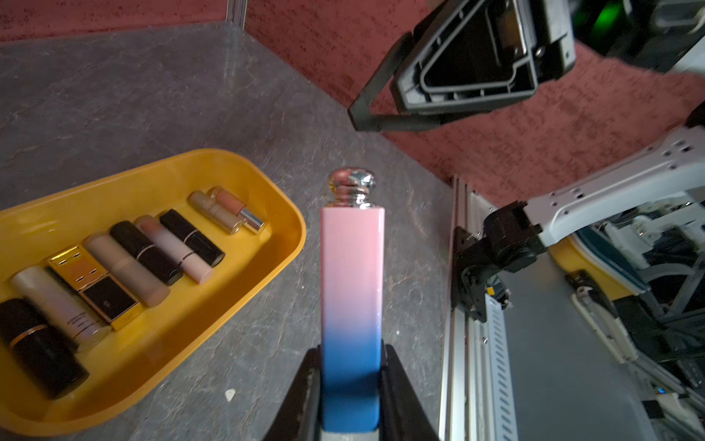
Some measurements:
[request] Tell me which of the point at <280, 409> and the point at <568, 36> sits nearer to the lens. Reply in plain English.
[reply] The point at <280, 409>.
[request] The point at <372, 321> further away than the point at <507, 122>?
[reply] No.
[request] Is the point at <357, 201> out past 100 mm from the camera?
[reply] No.
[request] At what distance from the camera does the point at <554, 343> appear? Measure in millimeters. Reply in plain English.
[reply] The depth is 503 mm.
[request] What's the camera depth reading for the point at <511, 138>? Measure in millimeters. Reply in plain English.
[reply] Estimated at 632 mm.
